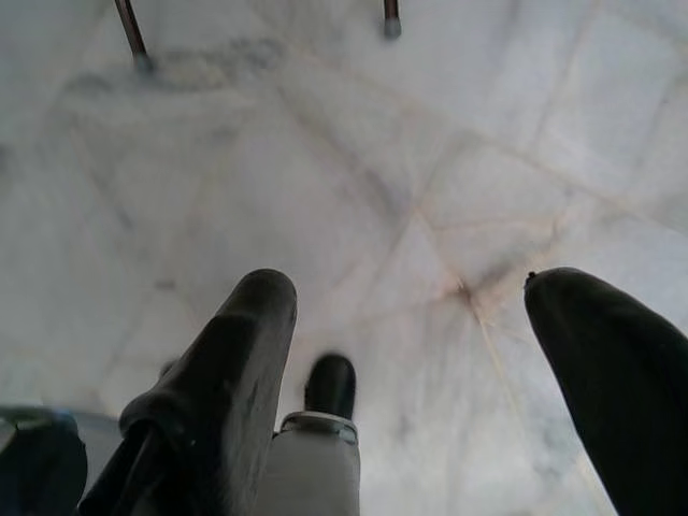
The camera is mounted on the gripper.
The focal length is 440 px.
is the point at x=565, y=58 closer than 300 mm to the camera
no

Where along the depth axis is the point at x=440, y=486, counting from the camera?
624 mm

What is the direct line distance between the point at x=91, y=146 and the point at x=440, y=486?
769 mm

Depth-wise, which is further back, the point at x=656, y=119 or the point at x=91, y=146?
the point at x=91, y=146

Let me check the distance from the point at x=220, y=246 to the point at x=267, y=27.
356 mm

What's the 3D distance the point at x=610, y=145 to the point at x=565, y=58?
145 mm

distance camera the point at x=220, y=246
672 mm

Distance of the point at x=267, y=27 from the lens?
681 mm

